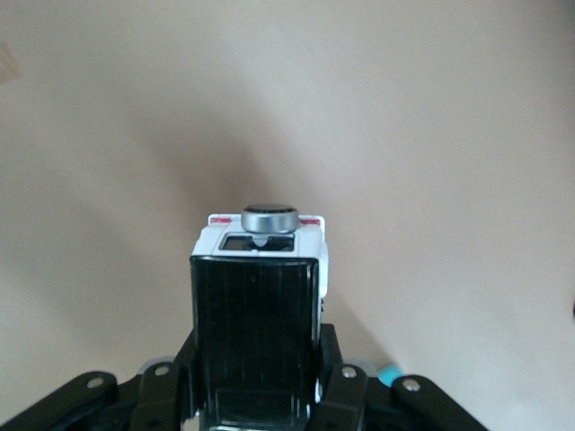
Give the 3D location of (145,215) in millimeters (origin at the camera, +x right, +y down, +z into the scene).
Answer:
(-140, -1, 339)

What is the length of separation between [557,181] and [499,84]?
0.124m

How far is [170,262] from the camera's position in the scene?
0.354m

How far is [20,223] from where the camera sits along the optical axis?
1.091 feet

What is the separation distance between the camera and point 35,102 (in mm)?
303

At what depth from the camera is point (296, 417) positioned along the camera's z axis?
0.128 metres

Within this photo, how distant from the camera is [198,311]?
0.122 m

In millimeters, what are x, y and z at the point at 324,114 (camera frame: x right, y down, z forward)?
(33, -95, 323)

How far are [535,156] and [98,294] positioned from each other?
0.471 metres

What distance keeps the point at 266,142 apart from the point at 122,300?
0.223m

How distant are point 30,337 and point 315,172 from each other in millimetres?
350

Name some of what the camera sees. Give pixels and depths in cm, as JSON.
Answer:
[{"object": "white jeep toy", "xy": [262, 241], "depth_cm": 13.0}]

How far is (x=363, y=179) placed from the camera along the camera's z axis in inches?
13.51

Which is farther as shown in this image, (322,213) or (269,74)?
(322,213)

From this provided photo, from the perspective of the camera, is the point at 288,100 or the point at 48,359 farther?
the point at 48,359

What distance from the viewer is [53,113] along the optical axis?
306 millimetres

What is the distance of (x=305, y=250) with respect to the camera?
0.123 metres

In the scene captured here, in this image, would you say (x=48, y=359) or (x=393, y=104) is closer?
(x=393, y=104)
